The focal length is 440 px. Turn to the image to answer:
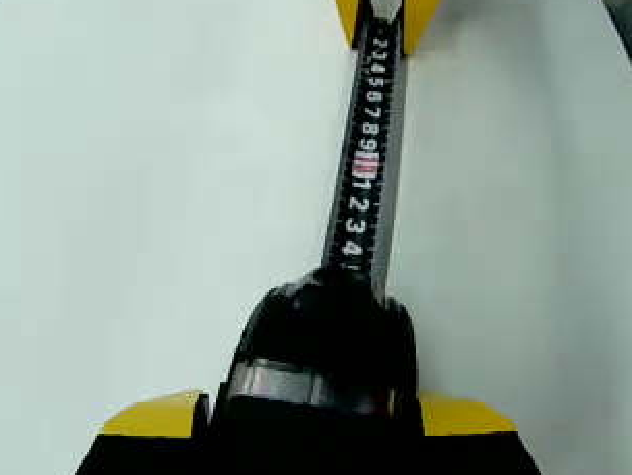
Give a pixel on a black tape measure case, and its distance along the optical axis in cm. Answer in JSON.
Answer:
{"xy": [309, 411], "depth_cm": 9.0}

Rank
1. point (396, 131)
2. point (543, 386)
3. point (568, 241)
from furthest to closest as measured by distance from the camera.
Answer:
point (396, 131), point (568, 241), point (543, 386)

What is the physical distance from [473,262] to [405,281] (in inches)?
1.23

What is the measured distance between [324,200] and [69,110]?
17.6 cm

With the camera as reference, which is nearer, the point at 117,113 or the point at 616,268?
the point at 616,268

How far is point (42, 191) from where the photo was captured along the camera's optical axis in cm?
21.7

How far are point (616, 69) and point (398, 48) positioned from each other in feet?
0.484

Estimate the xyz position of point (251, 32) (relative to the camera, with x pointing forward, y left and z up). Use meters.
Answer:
(0.251, 0.041, 0.126)

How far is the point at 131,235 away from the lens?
0.201 metres

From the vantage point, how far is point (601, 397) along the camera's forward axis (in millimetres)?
152

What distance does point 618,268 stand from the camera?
17.3 cm

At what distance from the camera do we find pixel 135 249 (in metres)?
0.198

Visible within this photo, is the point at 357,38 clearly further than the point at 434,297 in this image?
Yes

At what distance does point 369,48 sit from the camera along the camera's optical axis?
226 mm

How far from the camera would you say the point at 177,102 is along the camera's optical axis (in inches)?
9.16

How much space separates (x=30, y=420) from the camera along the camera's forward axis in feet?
0.548

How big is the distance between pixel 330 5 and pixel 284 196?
14.2cm

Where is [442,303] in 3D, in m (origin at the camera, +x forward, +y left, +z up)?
(0.177, -0.052, -0.028)
